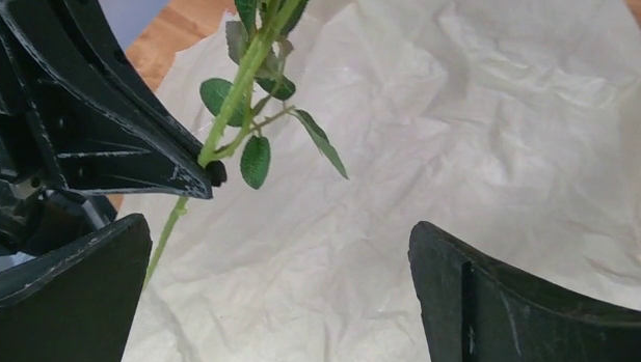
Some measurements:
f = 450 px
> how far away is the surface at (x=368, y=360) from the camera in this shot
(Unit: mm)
338 mm
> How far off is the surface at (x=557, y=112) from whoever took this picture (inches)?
14 in
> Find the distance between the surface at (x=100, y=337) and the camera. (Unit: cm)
11 cm
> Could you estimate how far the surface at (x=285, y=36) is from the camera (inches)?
7 in
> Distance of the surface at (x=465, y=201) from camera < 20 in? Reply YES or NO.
YES
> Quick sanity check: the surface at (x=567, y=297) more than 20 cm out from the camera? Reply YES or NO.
NO
